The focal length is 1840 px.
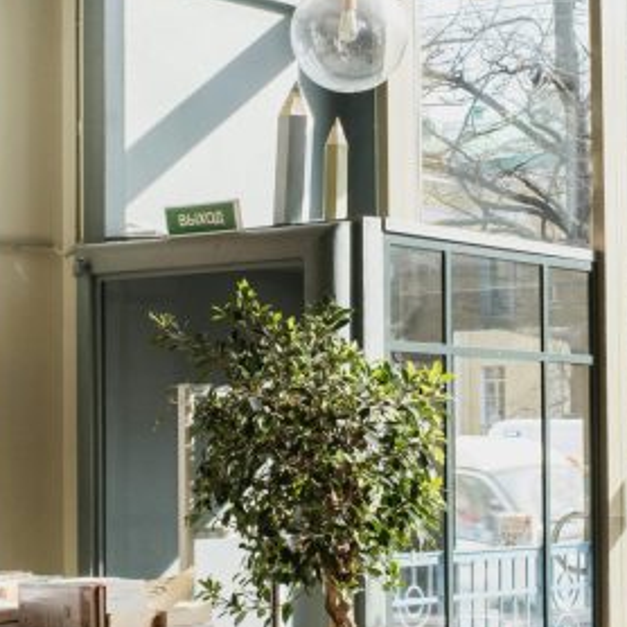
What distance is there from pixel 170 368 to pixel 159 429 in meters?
0.24

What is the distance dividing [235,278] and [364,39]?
70.0 inches

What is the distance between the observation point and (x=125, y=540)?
6.90 metres

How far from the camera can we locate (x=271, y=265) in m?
6.39

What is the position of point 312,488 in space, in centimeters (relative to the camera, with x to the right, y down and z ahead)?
(0, 51, 540)

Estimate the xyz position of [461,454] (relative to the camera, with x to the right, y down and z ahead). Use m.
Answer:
(0.55, 0.52, 6.81)

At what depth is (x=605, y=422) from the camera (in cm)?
725

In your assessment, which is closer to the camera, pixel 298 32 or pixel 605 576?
pixel 298 32

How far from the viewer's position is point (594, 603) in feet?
23.6

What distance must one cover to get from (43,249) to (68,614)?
3.37m

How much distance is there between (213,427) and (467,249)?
1606 mm

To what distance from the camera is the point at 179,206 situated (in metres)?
6.94

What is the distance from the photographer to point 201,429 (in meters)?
5.57

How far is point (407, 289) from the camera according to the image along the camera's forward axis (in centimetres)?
648

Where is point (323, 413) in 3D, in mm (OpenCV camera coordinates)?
(30, 297, 5426)

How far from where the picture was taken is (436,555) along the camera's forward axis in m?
6.57

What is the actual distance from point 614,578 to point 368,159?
80.8 inches

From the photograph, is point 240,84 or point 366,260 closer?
point 366,260

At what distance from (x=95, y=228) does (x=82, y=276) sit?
191mm

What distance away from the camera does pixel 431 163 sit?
25.5 ft

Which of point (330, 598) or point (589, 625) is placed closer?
point (330, 598)
